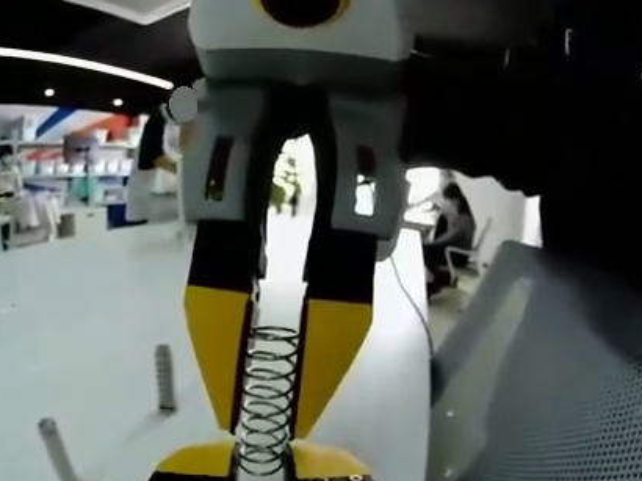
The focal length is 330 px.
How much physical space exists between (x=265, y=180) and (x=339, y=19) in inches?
2.47

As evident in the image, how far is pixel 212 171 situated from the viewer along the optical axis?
4.21 inches

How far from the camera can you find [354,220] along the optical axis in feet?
0.36

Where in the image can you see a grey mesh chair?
(586, 431)

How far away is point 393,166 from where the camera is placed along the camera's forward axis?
117 mm

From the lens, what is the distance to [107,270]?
23.92 inches

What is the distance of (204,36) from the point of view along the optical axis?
0.307 feet

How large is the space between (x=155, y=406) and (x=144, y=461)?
6.6cm

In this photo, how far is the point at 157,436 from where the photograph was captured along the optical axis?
18.8 centimetres

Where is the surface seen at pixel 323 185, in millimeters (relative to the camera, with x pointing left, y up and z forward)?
(-1, 19, 115)

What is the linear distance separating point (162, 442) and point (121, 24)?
13.024 ft

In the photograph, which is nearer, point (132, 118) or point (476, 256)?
point (476, 256)

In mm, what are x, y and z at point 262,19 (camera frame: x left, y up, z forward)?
(15, 71, 88)

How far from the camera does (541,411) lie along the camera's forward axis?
0.536 feet

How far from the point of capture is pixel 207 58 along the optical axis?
0.10 meters

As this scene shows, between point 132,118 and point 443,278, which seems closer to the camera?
point 443,278

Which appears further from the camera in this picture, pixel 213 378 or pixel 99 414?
pixel 99 414

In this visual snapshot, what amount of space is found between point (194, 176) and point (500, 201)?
14.930ft
